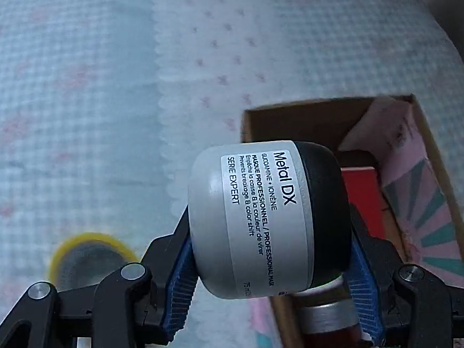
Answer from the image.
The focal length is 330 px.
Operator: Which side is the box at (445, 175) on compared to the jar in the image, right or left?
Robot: Right.
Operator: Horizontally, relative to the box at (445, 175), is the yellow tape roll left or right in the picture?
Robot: Left.
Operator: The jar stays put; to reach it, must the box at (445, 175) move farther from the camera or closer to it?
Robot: Closer.
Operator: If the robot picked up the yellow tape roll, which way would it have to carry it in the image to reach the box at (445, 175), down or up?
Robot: Up.
